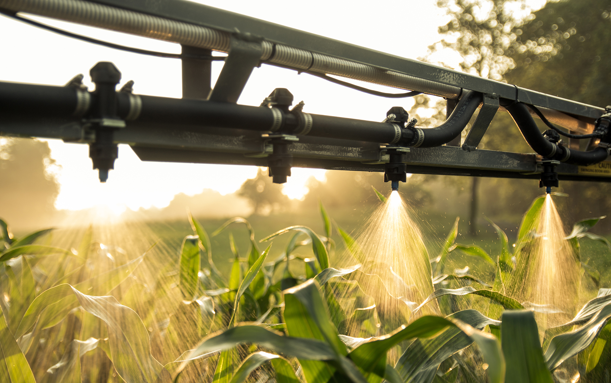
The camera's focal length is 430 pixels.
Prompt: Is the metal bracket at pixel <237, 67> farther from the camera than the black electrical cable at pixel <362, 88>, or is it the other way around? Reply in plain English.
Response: I'd go with the black electrical cable.

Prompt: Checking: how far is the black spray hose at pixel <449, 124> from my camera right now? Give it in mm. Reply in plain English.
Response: Somewhere near 740 mm.

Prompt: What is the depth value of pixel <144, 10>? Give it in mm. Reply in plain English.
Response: Looks like 479 mm.

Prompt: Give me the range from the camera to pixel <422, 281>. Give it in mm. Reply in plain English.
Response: I'd say 882 mm.

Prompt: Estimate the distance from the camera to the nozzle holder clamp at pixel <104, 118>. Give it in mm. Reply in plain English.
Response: Approximately 459 mm.

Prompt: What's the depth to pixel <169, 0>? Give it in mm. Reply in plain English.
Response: It's 489 mm away.

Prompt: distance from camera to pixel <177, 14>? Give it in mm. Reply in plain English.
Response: Roughly 496 mm.

